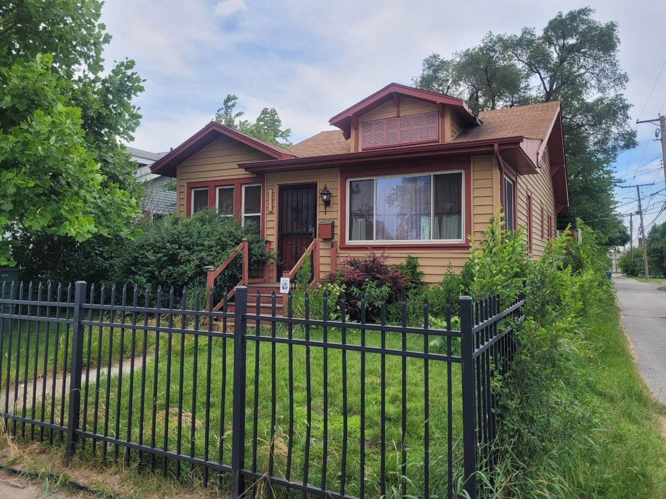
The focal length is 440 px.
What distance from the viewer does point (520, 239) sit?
9.53ft

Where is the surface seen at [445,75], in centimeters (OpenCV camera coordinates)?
(806, -1252, 3138)

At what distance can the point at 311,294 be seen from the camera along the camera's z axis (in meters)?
7.93

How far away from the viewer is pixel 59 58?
7.89 meters

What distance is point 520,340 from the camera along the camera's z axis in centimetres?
274

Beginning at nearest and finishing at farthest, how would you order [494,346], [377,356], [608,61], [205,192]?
[494,346] → [377,356] → [205,192] → [608,61]

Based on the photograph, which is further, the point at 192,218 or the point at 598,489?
the point at 192,218

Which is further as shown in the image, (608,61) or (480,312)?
(608,61)

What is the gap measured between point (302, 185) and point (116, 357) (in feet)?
19.1

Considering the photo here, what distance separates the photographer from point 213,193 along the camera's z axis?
1182 cm

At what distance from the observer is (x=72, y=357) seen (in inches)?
133

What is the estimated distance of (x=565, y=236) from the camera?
2.91 metres

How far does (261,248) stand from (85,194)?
4.19 m

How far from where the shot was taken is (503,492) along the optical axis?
243cm

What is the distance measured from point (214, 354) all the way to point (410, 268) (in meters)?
4.50

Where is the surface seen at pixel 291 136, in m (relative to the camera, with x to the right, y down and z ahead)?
(-3.13, -8.55, 33.03)

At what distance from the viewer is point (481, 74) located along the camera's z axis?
1124 inches

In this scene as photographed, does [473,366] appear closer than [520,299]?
Yes

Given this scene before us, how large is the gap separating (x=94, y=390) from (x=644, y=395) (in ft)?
18.8

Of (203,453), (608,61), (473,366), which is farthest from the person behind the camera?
(608,61)

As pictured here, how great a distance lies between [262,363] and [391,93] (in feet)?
23.3

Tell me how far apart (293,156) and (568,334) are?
347 inches

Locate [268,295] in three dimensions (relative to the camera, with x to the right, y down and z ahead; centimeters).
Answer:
(-132, 95, 890)
